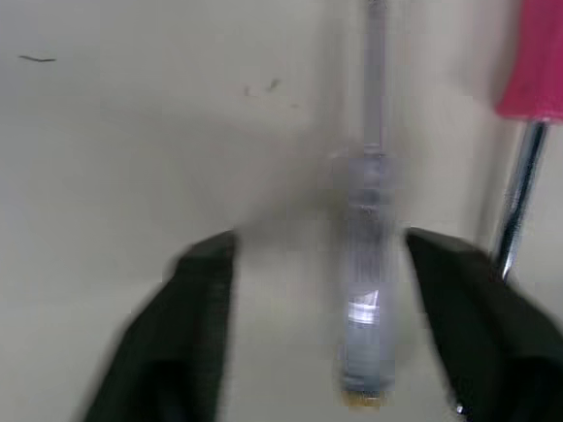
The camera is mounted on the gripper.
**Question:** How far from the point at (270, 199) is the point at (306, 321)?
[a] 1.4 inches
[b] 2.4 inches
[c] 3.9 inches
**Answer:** a

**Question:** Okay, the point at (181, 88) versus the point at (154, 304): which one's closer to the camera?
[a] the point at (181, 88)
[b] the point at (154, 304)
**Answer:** b

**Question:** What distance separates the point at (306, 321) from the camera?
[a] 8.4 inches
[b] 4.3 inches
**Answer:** b

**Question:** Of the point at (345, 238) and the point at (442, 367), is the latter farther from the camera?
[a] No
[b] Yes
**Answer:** a

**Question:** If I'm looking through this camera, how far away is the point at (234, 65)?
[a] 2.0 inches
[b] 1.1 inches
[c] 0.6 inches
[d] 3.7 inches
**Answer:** d

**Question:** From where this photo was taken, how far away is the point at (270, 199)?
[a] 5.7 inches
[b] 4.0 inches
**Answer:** b

